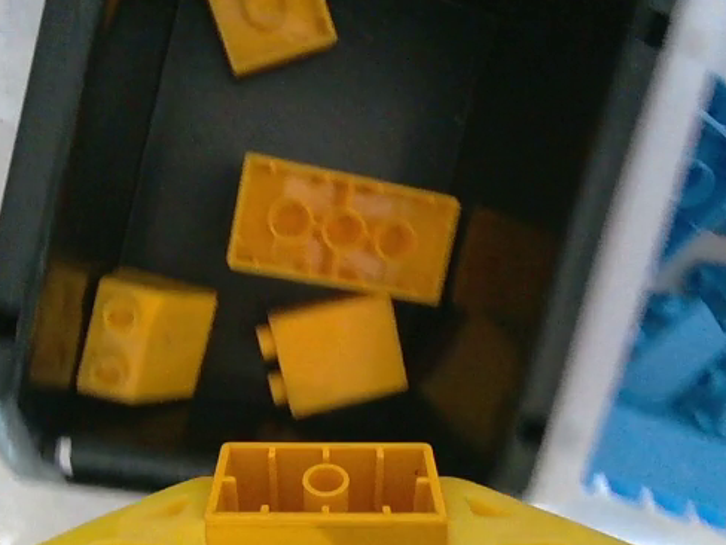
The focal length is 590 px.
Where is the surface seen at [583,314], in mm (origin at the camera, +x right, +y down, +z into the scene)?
(48, 9, 129)

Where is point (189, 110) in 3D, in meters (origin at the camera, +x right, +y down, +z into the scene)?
(-0.053, -0.050, 0.178)

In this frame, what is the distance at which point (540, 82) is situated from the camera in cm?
15.5

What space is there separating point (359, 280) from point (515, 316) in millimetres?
51

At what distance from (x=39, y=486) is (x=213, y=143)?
12.6cm

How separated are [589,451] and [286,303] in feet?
0.33

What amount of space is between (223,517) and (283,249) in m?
0.10

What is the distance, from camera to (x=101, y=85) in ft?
0.38

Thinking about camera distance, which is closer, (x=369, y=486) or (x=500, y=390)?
(x=369, y=486)

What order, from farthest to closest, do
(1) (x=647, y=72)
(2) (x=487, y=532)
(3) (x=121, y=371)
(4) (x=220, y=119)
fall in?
1. (4) (x=220, y=119)
2. (3) (x=121, y=371)
3. (1) (x=647, y=72)
4. (2) (x=487, y=532)

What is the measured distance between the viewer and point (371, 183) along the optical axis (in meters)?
0.17

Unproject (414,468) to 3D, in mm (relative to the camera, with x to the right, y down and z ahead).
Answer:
(7, 28, 85)

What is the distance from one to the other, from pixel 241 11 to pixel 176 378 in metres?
0.11

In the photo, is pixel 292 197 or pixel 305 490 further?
pixel 292 197

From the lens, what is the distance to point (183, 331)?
0.17 meters

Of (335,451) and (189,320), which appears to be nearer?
(335,451)

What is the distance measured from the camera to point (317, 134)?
187mm

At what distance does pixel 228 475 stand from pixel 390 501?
2.4 cm

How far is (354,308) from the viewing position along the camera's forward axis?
0.18 metres

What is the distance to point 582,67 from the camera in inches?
5.45

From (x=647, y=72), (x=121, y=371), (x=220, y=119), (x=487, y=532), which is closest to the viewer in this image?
(x=487, y=532)

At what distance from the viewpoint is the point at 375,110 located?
7.48 inches

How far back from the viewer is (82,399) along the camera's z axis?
0.505 ft
